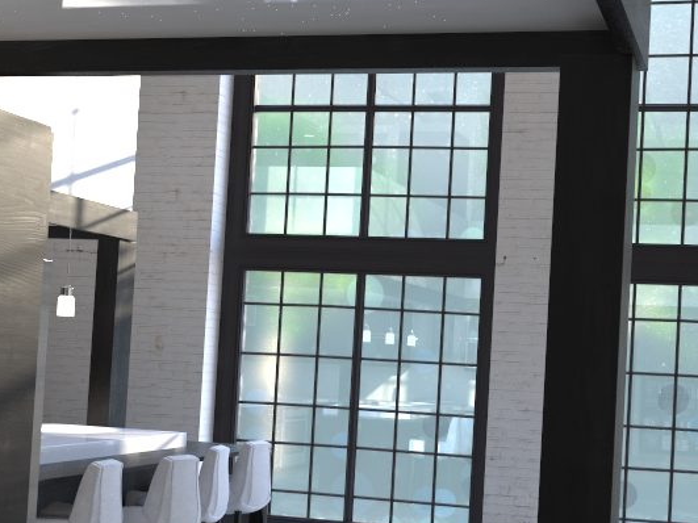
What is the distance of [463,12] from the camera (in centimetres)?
260

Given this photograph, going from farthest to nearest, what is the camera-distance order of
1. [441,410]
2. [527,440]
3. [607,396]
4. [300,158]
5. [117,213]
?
[300,158], [441,410], [527,440], [117,213], [607,396]

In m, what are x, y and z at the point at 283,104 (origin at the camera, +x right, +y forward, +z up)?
(-0.55, 10.28, 1.35)

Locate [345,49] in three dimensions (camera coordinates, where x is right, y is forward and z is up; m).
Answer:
(-0.01, 2.86, 0.51)

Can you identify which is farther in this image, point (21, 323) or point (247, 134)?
point (247, 134)

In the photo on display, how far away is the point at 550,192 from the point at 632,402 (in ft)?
5.86

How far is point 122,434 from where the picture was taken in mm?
7223

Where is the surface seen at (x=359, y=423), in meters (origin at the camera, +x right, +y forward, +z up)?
(0.09, 9.76, -1.36)

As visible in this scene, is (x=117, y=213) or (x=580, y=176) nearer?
(x=580, y=176)

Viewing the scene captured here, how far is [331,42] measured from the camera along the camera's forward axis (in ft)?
9.42

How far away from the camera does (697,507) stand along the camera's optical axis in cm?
875

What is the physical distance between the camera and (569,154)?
8.25ft

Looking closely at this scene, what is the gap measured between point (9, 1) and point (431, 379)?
7.10 meters

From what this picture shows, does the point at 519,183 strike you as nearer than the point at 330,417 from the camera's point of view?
Yes

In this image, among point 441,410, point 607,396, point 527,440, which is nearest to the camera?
point 607,396

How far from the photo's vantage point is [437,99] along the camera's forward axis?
9.80m

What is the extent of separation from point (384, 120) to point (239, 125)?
4.25ft

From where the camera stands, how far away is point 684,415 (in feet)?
29.1

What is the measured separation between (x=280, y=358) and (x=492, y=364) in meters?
1.96

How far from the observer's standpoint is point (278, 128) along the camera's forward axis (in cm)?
1027

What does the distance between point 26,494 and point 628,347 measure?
6.20m

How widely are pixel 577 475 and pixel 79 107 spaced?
5623mm

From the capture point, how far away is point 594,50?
2.65 metres
